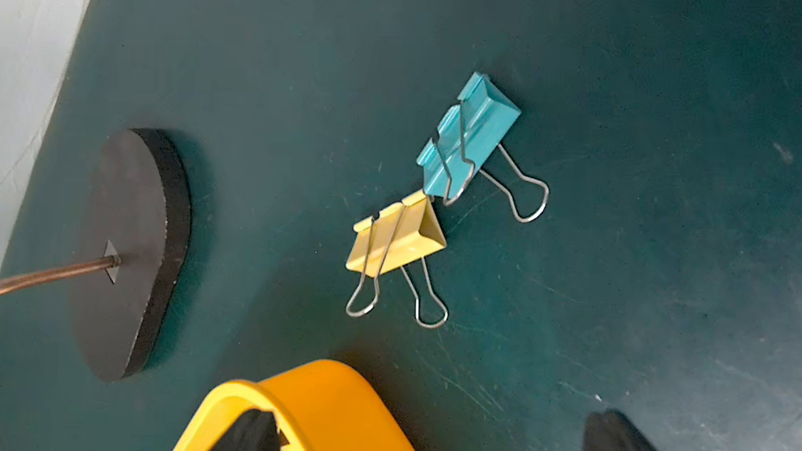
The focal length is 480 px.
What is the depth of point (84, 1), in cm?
45.9
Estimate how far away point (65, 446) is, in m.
0.508
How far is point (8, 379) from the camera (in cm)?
60.3
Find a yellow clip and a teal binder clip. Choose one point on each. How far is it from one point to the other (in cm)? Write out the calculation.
Yellow clip: at (417, 240), depth ≈ 22.7 cm
Teal binder clip: at (479, 118), depth ≈ 21.3 cm
Offset in the image plane ≈ 5.9 cm
Depth offset = 22.7 - 21.3 = 1.4 cm
Total distance = √(offset in the image plane² + depth offset²) = √(5.9² + 1.4²) = 6.1 cm
